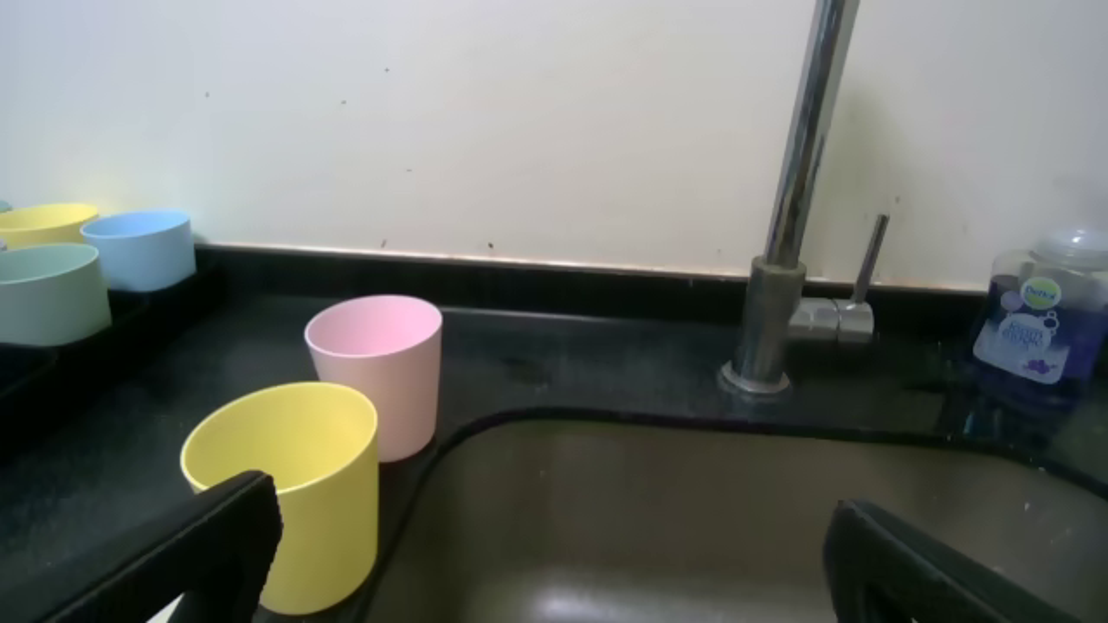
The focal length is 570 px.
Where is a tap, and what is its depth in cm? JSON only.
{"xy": [783, 317], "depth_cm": 40.8}
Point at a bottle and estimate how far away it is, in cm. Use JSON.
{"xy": [1041, 329], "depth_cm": 43.0}
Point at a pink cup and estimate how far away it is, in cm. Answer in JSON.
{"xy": [374, 334], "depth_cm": 36.2}
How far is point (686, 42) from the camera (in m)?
0.44
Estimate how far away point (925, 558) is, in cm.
7.5
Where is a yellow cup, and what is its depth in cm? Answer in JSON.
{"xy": [295, 431], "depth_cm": 27.9}
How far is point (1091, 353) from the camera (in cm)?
43.0
